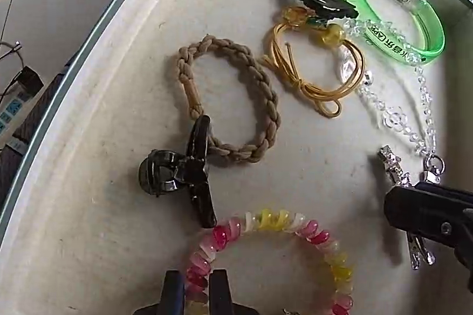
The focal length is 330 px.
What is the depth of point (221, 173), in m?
0.140
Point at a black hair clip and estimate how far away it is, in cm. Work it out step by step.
Position in the image: (168, 170)
Edges: (139, 175), (207, 171)
Size in pixels = √((207 − 139)² + (175 − 171)²) = 68 px
Physical size ≈ 2.6 cm
Distance from the camera = focal length × physical size ÷ size in pixels = 330 × 2.6 ÷ 68 = 12.6 cm
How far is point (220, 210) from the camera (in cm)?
13.8
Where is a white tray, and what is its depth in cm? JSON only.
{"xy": [81, 251], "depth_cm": 13.0}
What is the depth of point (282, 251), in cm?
13.7
